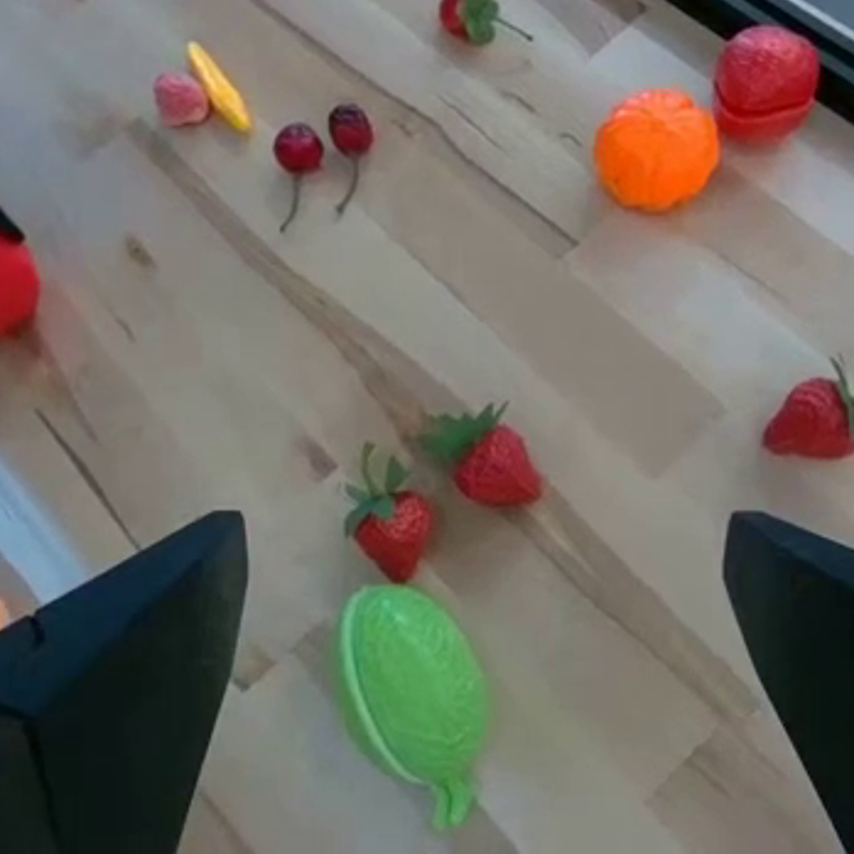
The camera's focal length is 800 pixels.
Q1. Reading the image line by line, starting at the top like a page of text, which of the orange near (658, 141) or the lime-green oval fruit near (413, 680) comes earlier?
A1. The orange.

Q2. If the orange near (658, 141) slides left in the image, does the sideways gap between it and the lime-green oval fruit near (413, 680) get smaller?
A2. Yes.

Q3. Sweeping the red fruit near (820, 423) closer to the lime-green oval fruit near (413, 680): fingers go on which side of the red fruit near (820, 423), right or left, in the camera view?
A3. Right.

Q4. Going by the picture, should the red fruit near (820, 423) be shifted left or right to make it less off-centre?
A4. Left.

Q5. If the screen darkens row by row starting at the bottom, which of the orange near (658, 141) or the lime-green oval fruit near (413, 680) goes dark first?
A5. The lime-green oval fruit.

